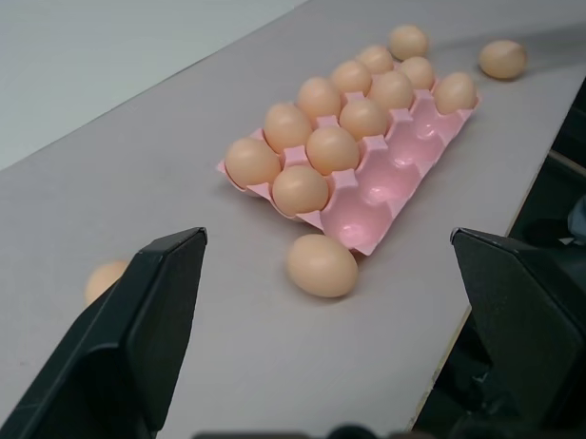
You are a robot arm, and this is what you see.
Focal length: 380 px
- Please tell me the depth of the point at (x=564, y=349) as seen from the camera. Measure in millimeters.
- I'd estimate 62 millimeters.
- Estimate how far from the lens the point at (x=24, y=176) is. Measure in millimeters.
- 326 millimeters.
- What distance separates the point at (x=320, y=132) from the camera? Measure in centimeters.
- It's roughly 28.2 centimeters from the lens.
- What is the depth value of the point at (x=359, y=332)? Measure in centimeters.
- 23.4 centimeters from the camera.
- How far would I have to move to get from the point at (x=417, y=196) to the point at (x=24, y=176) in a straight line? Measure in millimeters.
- Best guess: 339 millimeters.
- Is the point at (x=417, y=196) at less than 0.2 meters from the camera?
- no
